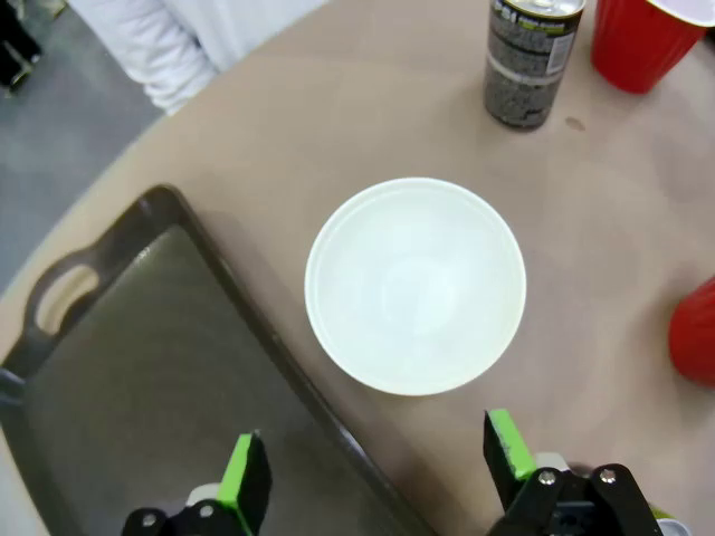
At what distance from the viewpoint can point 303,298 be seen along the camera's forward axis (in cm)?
25.7

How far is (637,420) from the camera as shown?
0.205m

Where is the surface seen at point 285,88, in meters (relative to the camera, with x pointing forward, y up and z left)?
(0.300, 0.149, 0.058)

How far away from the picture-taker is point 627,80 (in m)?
0.242

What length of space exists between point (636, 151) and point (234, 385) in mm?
331

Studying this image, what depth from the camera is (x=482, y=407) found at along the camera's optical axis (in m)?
0.225

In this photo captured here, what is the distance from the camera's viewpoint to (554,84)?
8.14 inches

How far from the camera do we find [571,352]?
223 mm

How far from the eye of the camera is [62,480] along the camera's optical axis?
0.251 meters

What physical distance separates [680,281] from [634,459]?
0.125m

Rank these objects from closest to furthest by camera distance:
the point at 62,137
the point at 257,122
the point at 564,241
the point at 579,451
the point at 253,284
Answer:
the point at 579,451 → the point at 564,241 → the point at 253,284 → the point at 257,122 → the point at 62,137

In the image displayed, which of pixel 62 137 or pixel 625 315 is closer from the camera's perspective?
pixel 625 315

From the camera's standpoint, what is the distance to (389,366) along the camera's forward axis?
0.640 ft

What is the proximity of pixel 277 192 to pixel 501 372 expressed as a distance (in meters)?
0.191

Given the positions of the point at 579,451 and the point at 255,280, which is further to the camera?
the point at 255,280

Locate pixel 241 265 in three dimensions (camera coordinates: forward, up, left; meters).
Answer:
(0.270, 0.006, 0.079)

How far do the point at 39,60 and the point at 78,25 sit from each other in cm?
33.8

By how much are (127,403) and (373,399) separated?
0.182 metres

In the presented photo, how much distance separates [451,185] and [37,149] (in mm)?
2110

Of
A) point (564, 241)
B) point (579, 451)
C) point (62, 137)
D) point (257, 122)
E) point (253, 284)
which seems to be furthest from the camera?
point (62, 137)

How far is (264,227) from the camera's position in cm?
27.4

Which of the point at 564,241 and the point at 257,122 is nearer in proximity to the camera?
the point at 564,241

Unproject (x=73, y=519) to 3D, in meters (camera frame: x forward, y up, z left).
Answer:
(0.241, -0.213, 0.247)
